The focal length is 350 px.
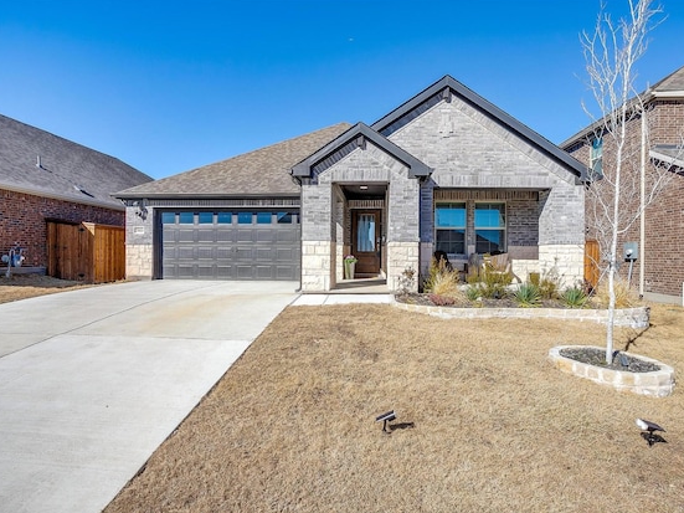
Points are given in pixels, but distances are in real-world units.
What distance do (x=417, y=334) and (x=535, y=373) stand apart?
1882 mm

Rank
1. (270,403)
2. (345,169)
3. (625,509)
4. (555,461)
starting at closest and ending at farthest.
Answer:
1. (625,509)
2. (555,461)
3. (270,403)
4. (345,169)

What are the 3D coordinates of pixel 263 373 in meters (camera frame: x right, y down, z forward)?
(-0.94, 1.42, 4.33)

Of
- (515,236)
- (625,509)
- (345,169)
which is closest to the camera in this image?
(625,509)

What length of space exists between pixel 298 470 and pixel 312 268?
697 cm

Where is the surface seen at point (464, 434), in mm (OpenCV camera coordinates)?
(1148, 1649, 3198)

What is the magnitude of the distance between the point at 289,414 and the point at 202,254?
36.2ft

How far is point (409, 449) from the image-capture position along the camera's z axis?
299cm

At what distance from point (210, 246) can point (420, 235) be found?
7.88 metres

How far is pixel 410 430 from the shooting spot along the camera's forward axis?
3.24m

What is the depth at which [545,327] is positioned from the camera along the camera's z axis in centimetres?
651

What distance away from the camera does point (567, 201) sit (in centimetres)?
984

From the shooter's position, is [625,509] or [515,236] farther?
[515,236]

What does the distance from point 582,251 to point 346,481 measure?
993cm

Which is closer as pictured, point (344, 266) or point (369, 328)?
point (369, 328)

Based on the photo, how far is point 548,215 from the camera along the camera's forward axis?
1003cm

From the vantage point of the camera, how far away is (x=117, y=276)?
46.4ft

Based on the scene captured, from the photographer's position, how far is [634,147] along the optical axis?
11201 mm

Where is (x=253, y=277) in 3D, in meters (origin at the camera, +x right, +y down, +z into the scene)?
(-3.21, 0.77, 13.09)

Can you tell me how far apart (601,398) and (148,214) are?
1417 centimetres

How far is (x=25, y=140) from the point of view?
16.7m

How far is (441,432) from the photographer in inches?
127
